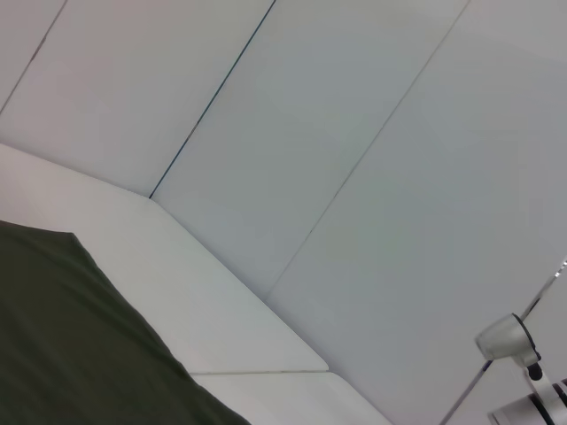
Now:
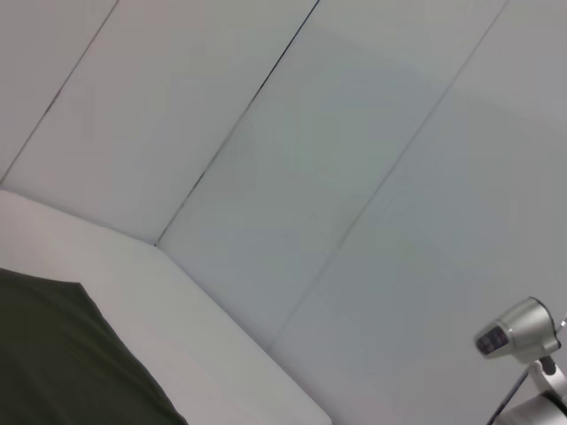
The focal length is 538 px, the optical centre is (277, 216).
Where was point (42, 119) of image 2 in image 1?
[29, 67]
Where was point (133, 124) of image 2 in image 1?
[122, 71]
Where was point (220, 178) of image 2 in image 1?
[214, 128]
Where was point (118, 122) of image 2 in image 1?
[107, 69]
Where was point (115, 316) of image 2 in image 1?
[110, 266]
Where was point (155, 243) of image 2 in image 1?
[150, 196]
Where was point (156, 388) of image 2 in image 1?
[152, 334]
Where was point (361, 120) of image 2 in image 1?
[358, 66]
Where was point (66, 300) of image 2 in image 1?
[59, 250]
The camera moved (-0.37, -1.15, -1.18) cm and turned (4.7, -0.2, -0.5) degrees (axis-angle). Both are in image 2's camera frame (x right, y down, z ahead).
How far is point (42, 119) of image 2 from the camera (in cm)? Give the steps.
Same point in image 1: (29, 67)
Lens distortion: small
With the camera's turn undone = (29, 67) rotated by (-4.7, 0.2, 0.5) degrees = (37, 112)
Disparity in y = 112 − 119 = -7 px, too small to triangulate
Estimated depth ≈ 92.5 cm
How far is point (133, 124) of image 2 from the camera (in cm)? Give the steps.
Same point in image 1: (122, 71)
Lens distortion: small
With the camera's turn undone = (122, 71) rotated by (-4.7, 0.2, 0.5) degrees = (128, 116)
Disparity in y = 116 − 124 = -8 px, too small to triangulate
Estimated depth ≈ 104.0 cm
